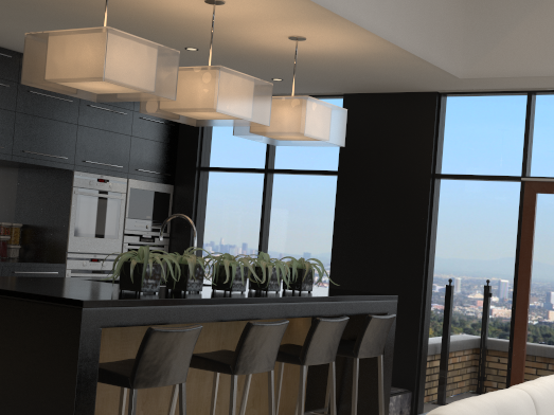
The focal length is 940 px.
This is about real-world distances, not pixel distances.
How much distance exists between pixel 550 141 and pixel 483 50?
0.95 metres

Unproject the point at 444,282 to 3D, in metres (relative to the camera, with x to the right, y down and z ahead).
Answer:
(1.40, 0.63, 7.86)

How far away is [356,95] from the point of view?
8.31 meters

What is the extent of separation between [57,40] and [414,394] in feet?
15.3

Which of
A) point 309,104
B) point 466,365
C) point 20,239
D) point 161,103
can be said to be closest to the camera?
point 161,103

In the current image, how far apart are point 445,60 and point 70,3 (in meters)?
2.82

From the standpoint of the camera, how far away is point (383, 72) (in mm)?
7247

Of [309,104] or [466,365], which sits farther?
[466,365]

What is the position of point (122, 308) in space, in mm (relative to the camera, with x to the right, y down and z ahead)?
(-667, 436, 4007)

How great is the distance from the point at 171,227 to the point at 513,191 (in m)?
3.41

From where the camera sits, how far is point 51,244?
8.15 m

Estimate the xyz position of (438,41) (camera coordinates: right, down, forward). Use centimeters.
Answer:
(117, -121, 686)

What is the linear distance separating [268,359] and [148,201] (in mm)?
4301

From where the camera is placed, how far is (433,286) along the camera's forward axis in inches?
311

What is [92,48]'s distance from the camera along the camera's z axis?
4.33 m

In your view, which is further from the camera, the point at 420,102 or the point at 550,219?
the point at 420,102

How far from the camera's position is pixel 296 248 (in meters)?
8.63

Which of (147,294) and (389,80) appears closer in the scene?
(147,294)

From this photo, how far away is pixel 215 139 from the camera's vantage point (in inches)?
362

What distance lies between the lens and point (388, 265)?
26.3 ft

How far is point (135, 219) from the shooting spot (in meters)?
8.80

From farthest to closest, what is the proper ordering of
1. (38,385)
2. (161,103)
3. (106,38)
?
(161,103) > (106,38) > (38,385)

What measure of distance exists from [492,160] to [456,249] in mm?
790
